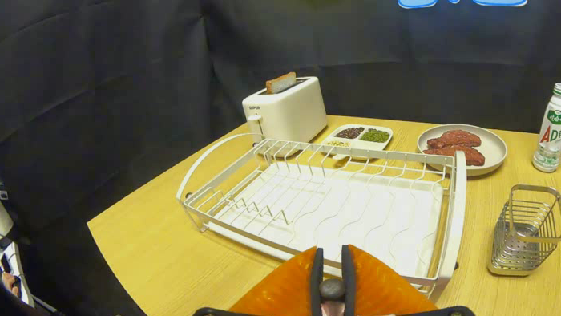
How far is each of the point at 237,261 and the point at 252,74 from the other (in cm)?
84.5

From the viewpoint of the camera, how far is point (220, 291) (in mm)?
301

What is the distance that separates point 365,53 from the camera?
693 mm

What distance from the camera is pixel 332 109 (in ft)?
2.866

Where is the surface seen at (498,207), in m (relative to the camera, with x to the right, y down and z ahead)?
(0.343, 0.100, 0.310)

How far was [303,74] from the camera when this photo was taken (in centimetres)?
87.1

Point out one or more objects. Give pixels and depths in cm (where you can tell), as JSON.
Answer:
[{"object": "white toaster", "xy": [285, 109], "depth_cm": 59.5}, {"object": "small bottle", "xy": [552, 128], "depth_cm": 27.8}, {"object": "metal wire basket", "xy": [528, 229]}, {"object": "spoon", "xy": [332, 289]}, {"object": "white wire dish rack", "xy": [456, 208]}]

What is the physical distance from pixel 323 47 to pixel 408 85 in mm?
309

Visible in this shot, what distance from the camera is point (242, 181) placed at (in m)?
0.545

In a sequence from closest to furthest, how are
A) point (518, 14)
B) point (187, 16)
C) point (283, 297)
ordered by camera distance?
point (283, 297) < point (518, 14) < point (187, 16)

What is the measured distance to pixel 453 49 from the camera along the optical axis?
516 millimetres

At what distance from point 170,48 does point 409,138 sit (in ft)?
3.117

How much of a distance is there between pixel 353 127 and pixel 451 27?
426 mm

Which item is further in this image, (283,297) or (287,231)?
(287,231)

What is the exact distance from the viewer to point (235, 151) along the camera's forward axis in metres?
0.765

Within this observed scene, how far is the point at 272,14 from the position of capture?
808 mm

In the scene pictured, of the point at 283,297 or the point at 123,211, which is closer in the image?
the point at 283,297

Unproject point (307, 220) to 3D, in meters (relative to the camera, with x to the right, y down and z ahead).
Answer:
(0.040, 0.115, 0.406)
